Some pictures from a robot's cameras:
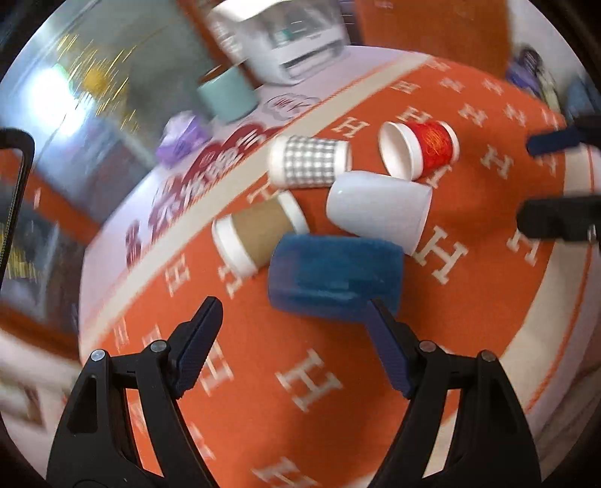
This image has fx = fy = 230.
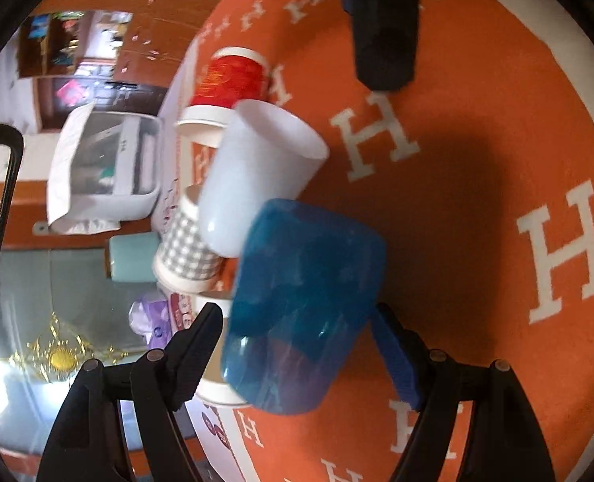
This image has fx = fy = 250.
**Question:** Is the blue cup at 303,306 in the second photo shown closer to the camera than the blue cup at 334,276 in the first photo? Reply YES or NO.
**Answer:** YES.

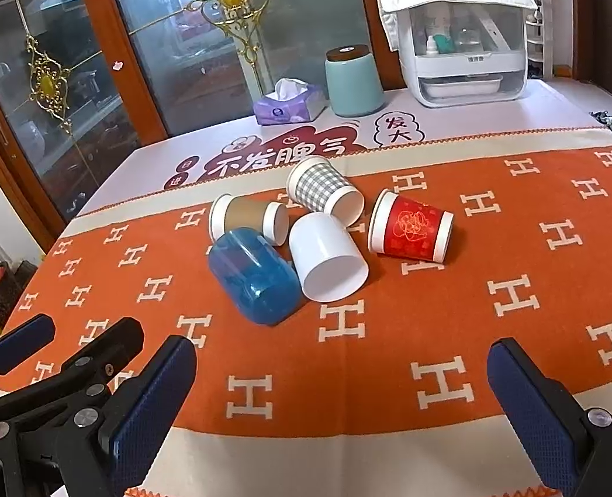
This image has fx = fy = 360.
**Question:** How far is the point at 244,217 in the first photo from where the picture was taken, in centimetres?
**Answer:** 22.1 centimetres.

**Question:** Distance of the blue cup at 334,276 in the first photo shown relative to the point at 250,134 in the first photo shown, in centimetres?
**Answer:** 37.0 centimetres.

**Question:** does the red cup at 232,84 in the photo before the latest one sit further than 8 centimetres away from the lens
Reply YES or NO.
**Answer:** YES.

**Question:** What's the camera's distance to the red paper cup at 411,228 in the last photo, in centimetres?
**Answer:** 34.5 centimetres.

